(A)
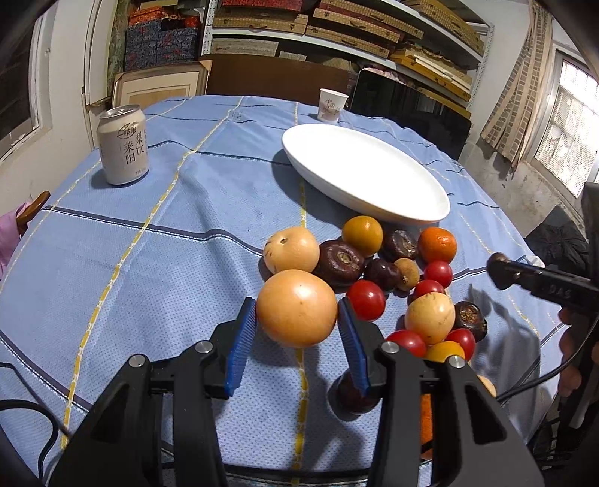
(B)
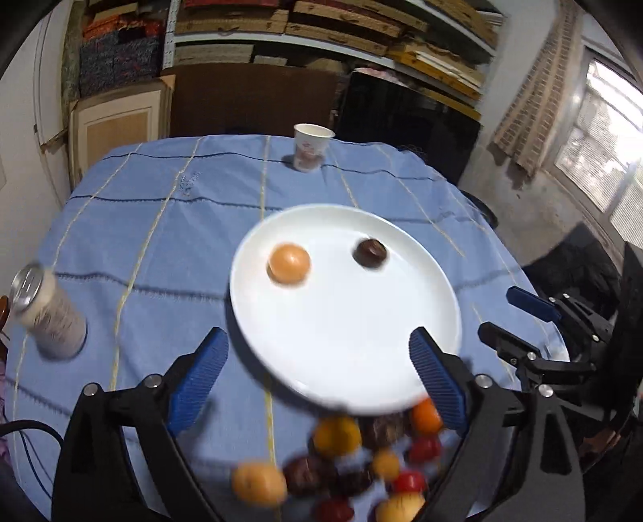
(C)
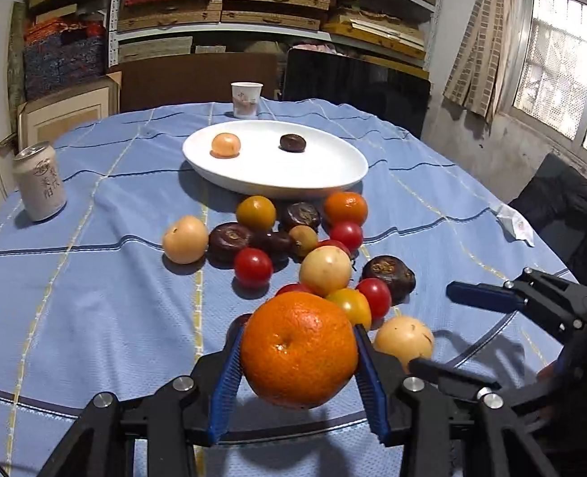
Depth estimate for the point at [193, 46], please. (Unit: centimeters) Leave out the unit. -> 114.4
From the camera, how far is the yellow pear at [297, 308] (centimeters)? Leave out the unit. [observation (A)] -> 10.7
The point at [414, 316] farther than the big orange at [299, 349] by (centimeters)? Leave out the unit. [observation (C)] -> 12.1
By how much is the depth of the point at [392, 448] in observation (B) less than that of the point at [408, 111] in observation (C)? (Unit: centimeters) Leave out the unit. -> 142.6
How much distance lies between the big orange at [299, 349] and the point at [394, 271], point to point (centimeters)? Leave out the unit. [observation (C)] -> 15.8
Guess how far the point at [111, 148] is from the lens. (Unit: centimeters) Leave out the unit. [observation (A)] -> 17.7
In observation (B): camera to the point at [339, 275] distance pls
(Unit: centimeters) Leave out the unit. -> 29.3
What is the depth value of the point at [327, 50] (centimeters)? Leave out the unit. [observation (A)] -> 102.6
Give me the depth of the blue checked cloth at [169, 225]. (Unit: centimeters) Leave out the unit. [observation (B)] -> 29.2
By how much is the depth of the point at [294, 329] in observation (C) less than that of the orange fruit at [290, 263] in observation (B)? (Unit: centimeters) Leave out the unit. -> 16.1
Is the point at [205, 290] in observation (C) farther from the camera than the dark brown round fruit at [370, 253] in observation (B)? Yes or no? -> no
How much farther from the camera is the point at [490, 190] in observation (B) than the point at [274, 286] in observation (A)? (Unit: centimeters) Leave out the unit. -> 122.1
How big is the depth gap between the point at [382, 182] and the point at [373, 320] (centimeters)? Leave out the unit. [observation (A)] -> 16.9
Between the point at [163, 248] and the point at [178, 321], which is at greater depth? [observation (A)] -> point at [163, 248]
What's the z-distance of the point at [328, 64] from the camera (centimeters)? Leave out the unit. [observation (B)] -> 98.5
